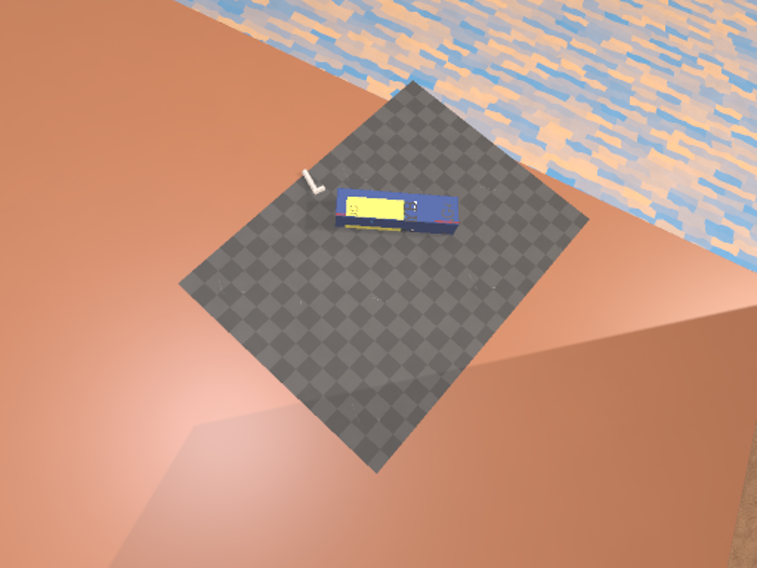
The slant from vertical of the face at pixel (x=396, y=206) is 90°.
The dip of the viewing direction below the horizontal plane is 69°.
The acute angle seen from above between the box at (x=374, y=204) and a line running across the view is 2°.
